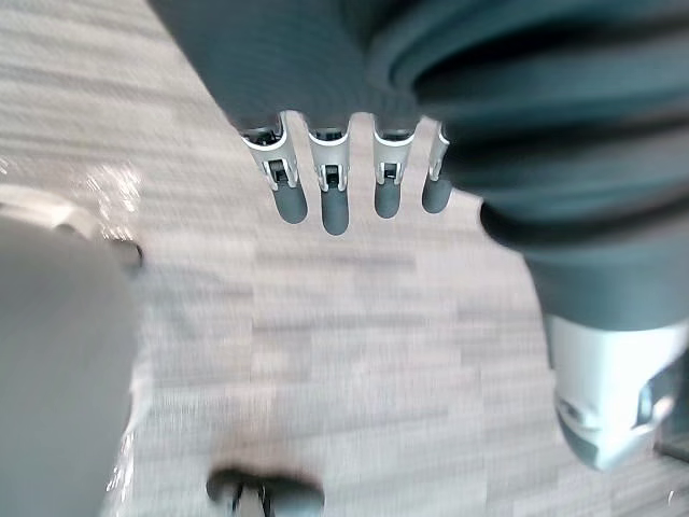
Distance of point column 659, row 351 from the lens? In mm, please.
84
Distance of point column 329, row 418 from the lens? In mm, please.
561
Distance of point column 441, row 311 from the lens? In mm, please.
648
Distance of point column 459, row 228 from the lens? In mm, please.
673
Distance of point column 423, row 476 from the lens? In mm, please.
620
Distance of point column 420, row 467 from the lens? In mm, please.
619
